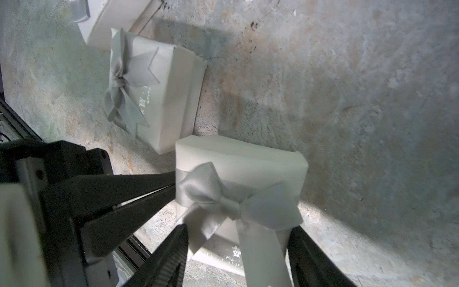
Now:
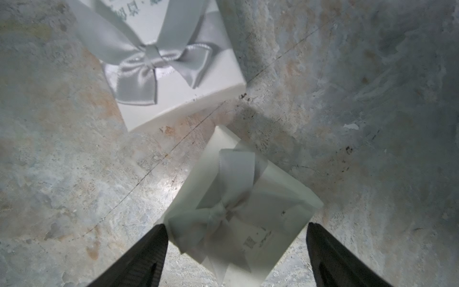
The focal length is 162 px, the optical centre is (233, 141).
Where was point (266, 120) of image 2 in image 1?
[182, 21]
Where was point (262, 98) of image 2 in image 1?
[177, 2]
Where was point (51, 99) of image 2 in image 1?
[83, 51]
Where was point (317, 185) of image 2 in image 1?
[228, 73]
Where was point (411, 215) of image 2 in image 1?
[339, 90]
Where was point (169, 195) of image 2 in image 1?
hidden
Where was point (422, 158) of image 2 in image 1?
[349, 6]
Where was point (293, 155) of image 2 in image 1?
[206, 47]
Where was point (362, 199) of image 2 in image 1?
[274, 79]
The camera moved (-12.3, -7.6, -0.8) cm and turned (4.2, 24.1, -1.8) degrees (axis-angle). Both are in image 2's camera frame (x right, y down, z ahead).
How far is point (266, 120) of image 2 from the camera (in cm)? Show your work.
Match in image 1: (182, 21)
Lens distortion: small, but non-square pixels can throw off triangulation
Estimated depth ≈ 12.6 cm
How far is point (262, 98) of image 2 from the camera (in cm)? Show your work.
Match in image 1: (177, 2)
Lens distortion: small, but non-square pixels can throw off triangulation
Estimated depth ≈ 12.5 cm
